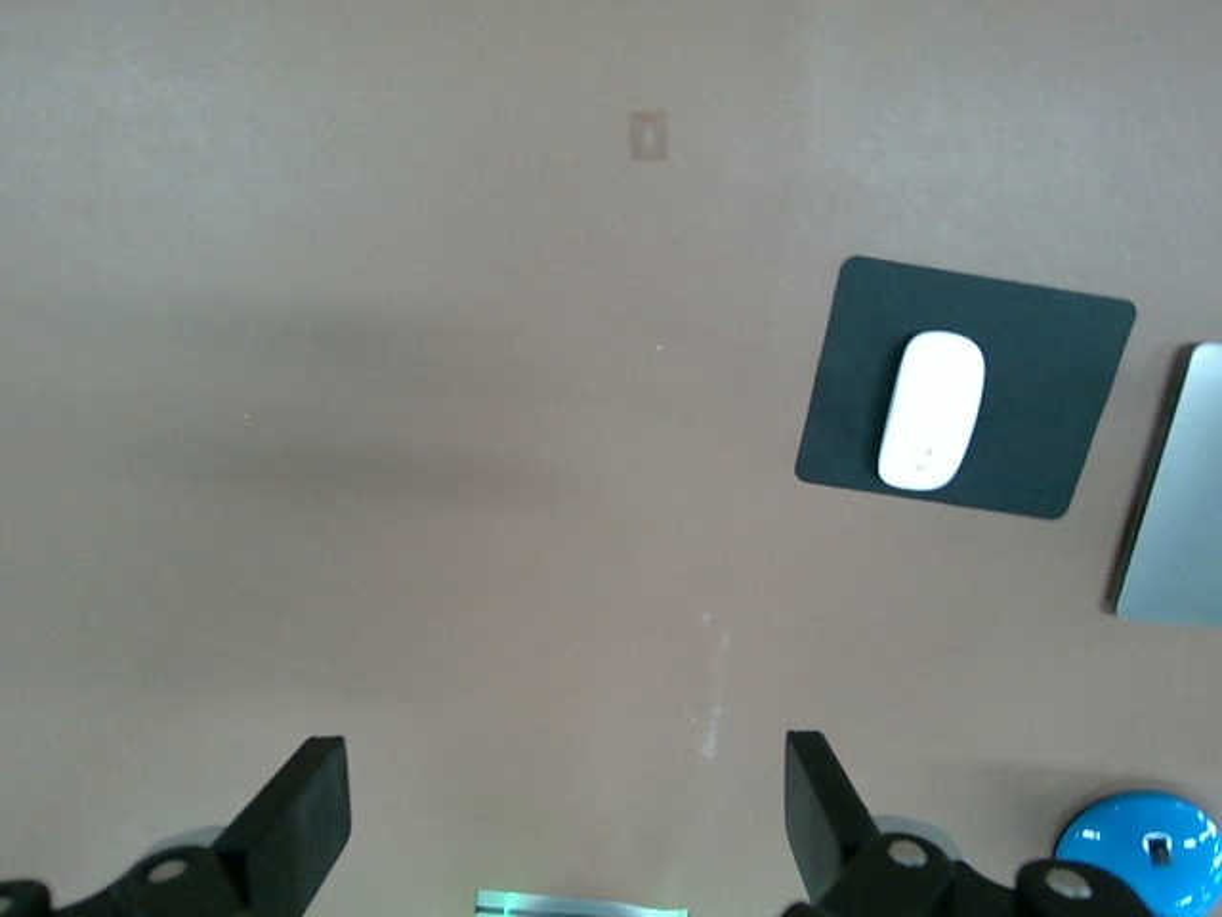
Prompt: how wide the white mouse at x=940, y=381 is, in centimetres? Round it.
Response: 6 cm

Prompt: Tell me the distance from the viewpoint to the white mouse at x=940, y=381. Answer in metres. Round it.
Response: 0.50 m

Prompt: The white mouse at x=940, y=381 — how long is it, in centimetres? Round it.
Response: 11 cm

